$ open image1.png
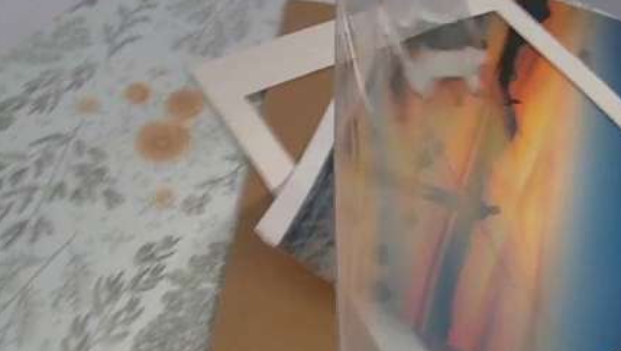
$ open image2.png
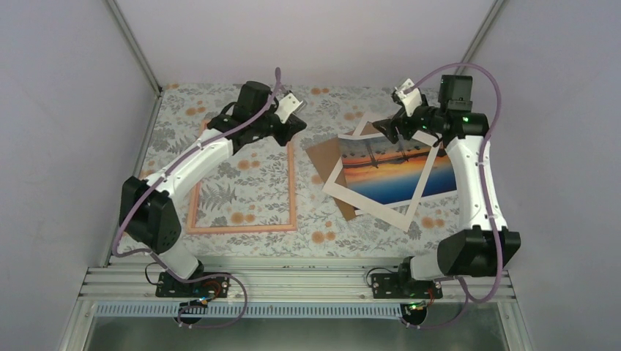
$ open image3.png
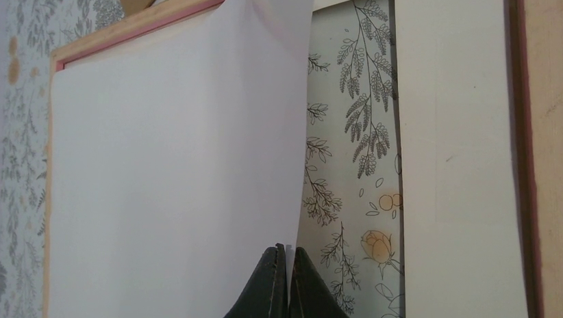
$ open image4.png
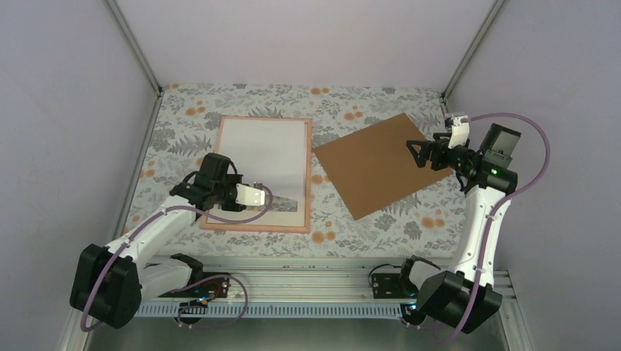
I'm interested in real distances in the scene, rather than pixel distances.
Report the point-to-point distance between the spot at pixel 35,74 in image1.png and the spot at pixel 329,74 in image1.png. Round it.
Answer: Around 23cm, point to point.
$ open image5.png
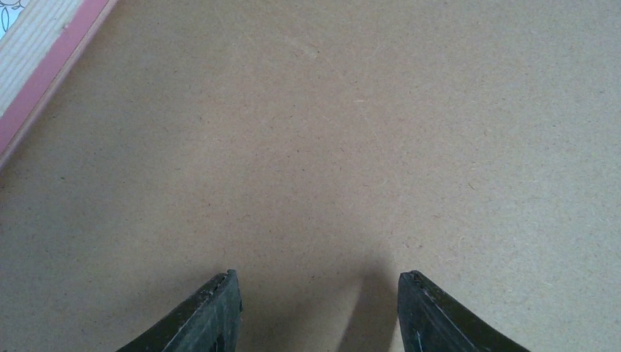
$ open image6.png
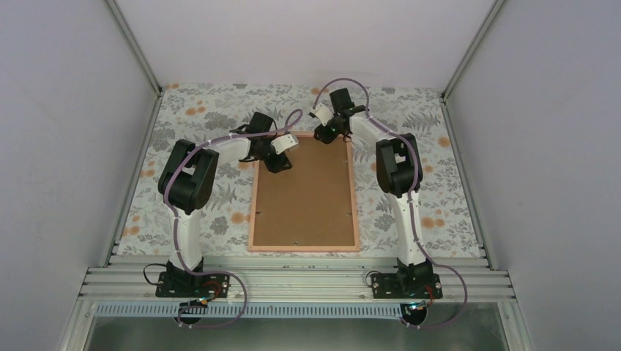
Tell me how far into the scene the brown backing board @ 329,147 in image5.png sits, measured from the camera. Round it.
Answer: Maybe 11cm.
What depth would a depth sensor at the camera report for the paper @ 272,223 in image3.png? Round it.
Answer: Its depth is about 19cm.
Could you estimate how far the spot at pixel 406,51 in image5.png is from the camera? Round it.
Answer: About 12cm.
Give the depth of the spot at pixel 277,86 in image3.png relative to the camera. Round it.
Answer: It's 19cm away.
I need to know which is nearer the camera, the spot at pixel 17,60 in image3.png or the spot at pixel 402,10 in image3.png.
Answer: The spot at pixel 402,10 in image3.png, I think.
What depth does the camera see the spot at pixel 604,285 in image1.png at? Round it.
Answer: Estimated at 40cm.
